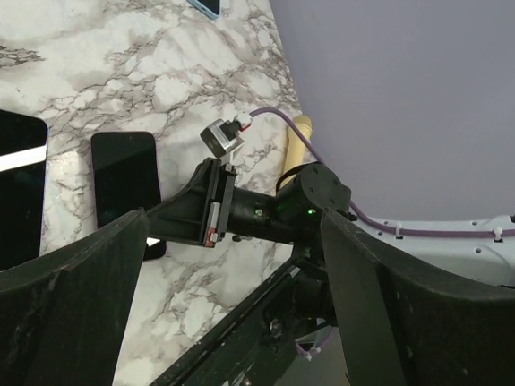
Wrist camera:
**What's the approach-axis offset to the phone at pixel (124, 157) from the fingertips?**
approx. 7.9 in

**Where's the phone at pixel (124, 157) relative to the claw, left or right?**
left

